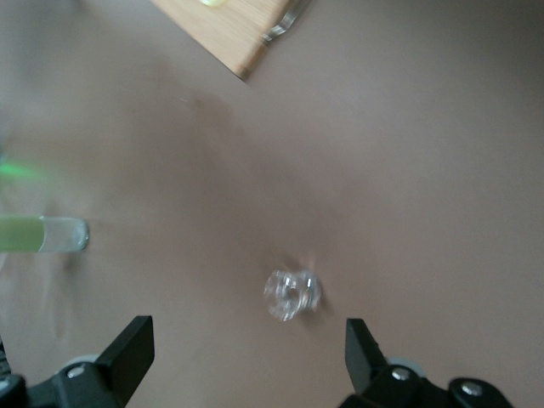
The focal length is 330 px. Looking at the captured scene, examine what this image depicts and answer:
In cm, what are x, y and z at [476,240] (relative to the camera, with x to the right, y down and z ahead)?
(20.0, 3.4, 32.2)

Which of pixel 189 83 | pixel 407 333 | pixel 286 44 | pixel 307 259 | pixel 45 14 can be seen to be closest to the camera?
pixel 407 333

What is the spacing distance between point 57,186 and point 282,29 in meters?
0.642

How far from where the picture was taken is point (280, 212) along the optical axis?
1.456 ft

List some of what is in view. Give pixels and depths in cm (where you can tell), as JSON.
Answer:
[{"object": "wooden cutting board", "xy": [229, 30], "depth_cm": 49.5}, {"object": "green bottle", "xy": [42, 234], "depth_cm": 61.7}, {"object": "small clear glass", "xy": [291, 293]}]

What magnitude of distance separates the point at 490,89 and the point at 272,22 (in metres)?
0.295

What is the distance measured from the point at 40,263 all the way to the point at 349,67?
820 millimetres

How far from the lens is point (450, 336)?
0.327 m

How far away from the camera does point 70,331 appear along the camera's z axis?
690 mm

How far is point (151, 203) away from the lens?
58.6 cm

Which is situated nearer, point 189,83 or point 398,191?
point 398,191

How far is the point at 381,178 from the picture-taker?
37.6 centimetres

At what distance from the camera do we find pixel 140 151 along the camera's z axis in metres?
0.614

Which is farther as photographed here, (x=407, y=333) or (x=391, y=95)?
(x=391, y=95)

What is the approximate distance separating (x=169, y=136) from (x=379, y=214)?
1.268 ft

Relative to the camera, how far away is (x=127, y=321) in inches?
23.41

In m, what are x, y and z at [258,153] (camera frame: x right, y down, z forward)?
(-0.022, -0.074, 0.470)

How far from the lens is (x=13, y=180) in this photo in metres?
0.906
